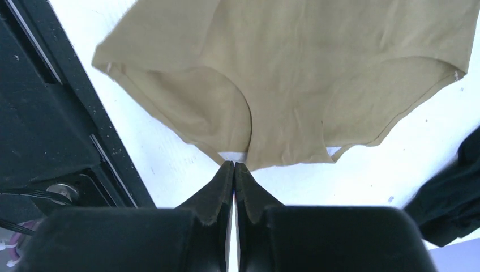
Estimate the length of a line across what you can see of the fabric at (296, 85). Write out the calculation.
Physical size: about 33.0 cm
Opposite edges: (121, 85), (446, 85)
Size in the image = 446 - 121 = 325 px
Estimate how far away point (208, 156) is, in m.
0.268
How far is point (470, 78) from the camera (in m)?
0.264
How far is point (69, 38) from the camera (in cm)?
18.7
